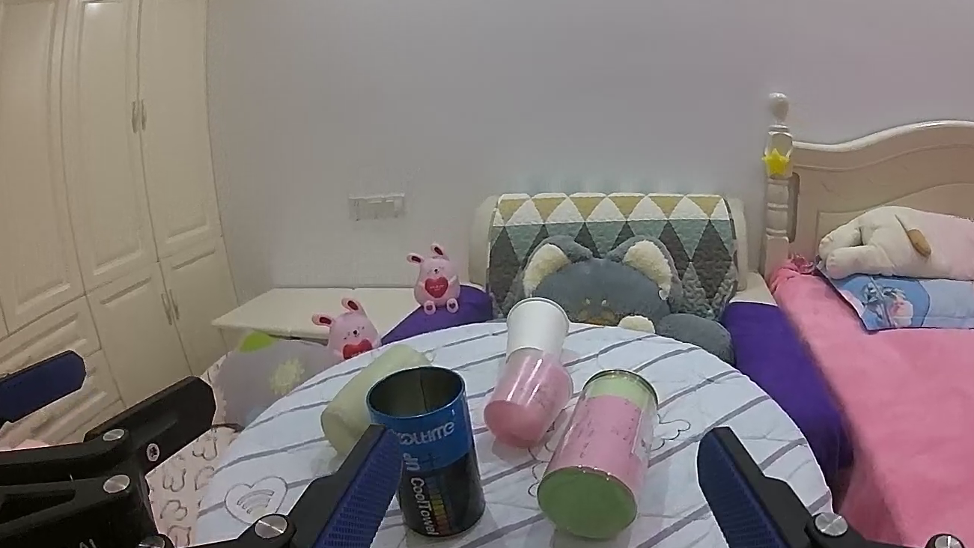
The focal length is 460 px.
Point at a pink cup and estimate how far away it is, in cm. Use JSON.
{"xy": [532, 389], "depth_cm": 39.0}
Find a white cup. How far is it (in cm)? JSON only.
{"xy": [537, 322], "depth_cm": 50.5}
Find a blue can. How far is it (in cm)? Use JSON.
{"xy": [436, 487], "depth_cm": 27.6}
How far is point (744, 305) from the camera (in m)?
1.021
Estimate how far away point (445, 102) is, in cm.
130.4
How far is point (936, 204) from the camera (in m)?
1.022
